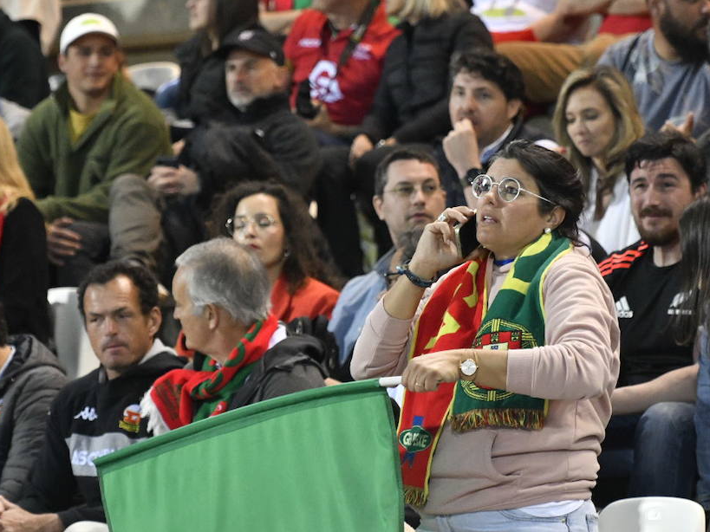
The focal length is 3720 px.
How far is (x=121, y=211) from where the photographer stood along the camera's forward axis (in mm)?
14616

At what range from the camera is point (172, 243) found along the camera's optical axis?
14638mm

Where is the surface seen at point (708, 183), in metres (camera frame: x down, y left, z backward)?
(-0.27, -1.17, -12.32)

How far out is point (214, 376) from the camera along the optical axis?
990cm

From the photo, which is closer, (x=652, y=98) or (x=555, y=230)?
(x=555, y=230)

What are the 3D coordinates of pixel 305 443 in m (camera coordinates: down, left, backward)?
(0.35, 0.10, -7.30)

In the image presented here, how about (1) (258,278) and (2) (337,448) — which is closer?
(2) (337,448)

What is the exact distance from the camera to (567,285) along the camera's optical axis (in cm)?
721

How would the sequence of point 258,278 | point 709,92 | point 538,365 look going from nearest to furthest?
point 538,365, point 258,278, point 709,92

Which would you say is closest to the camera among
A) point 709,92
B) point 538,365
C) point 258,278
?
point 538,365

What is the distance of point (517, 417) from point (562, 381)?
0.24 metres

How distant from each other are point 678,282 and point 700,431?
95 cm

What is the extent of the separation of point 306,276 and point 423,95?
2.54m

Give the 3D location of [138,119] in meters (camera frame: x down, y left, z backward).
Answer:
(-0.62, 0.91, -15.67)

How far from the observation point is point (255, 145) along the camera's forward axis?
14.1 meters

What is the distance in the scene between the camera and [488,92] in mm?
13555

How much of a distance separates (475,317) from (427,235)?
0.65 ft

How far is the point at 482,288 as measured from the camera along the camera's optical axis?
25.0 ft

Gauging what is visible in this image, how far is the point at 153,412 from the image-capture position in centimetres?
1049

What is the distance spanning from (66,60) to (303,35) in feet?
3.97

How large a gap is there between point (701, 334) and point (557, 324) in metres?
3.27

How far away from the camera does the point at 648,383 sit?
34.9ft

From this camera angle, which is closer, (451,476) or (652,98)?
(451,476)
